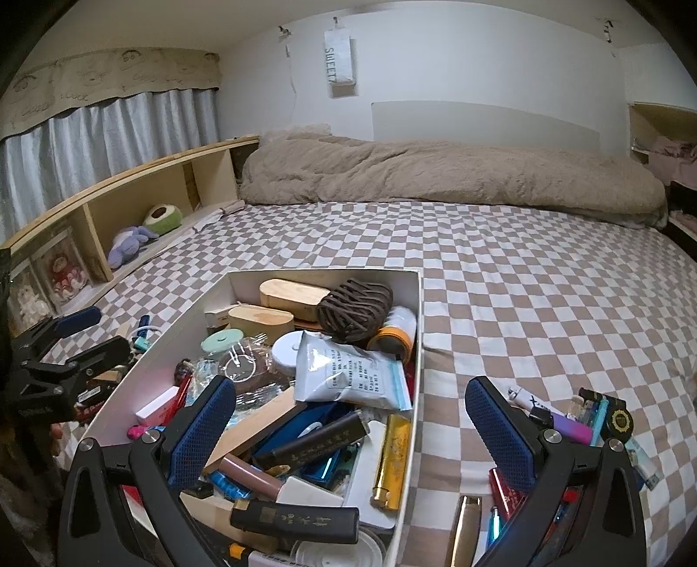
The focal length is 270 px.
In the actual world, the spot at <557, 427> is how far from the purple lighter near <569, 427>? 0.7 in
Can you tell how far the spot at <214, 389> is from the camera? 3.6 in
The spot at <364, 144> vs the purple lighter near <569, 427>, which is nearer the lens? The purple lighter near <569, 427>
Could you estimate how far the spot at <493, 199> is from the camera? 32.4 in
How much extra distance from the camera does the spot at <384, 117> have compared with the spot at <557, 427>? 35.4 in
